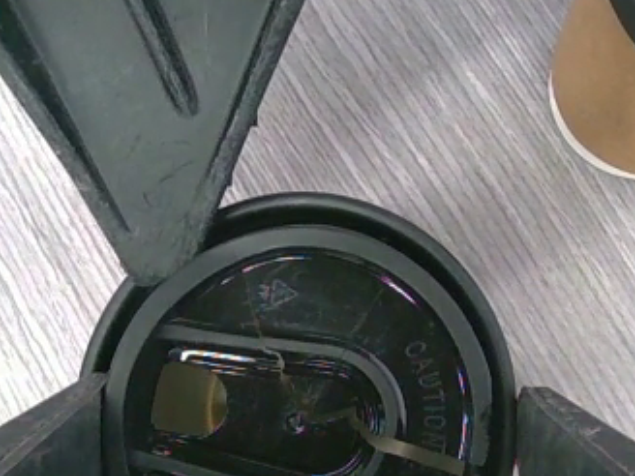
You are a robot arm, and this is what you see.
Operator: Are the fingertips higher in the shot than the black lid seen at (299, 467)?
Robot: Yes.
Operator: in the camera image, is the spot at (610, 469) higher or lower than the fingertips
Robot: Lower.
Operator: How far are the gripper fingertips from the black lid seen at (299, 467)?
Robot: Approximately 12 millimetres.
